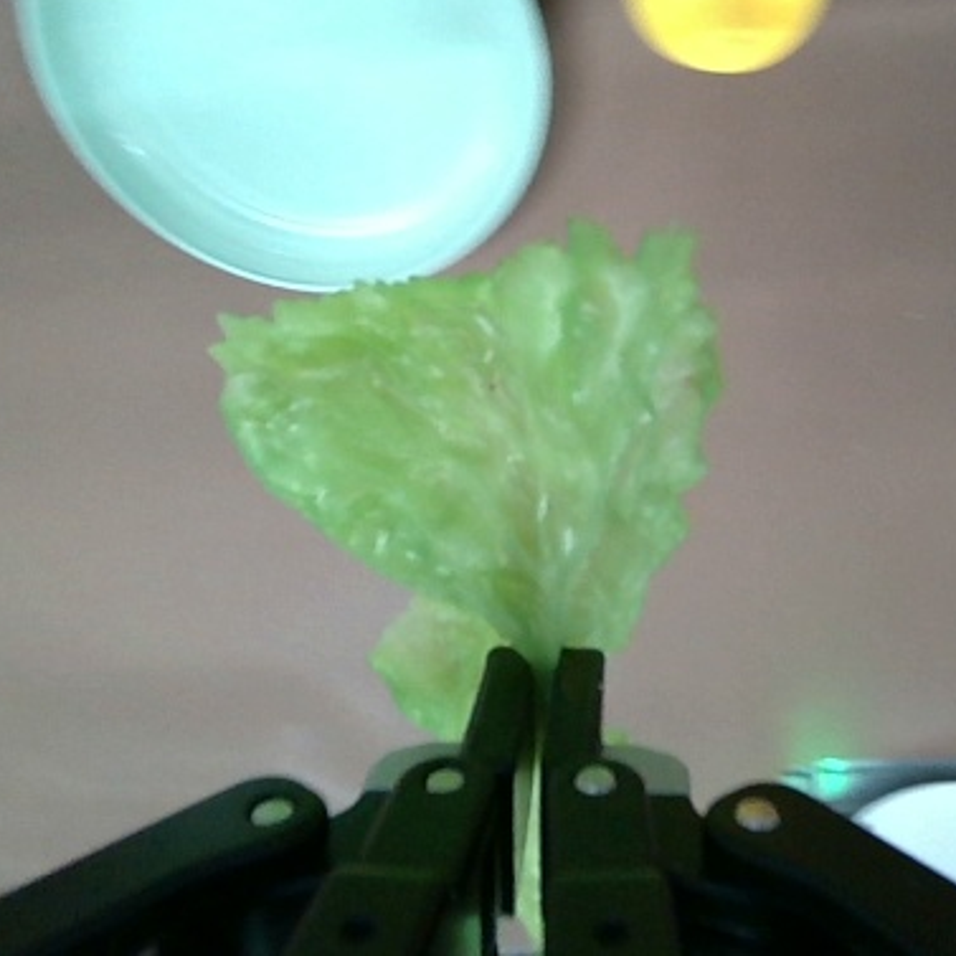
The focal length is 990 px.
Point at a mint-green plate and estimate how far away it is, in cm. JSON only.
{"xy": [280, 19], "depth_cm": 38.8}
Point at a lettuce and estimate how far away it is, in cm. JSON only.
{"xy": [488, 434], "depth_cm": 15.0}
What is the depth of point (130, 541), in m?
0.570
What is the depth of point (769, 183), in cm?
42.5
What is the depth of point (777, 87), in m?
0.401
